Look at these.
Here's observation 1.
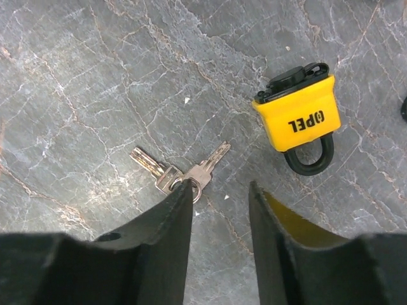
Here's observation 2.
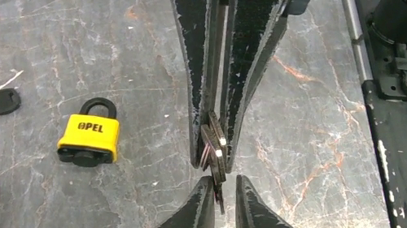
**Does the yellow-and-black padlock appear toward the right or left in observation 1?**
right

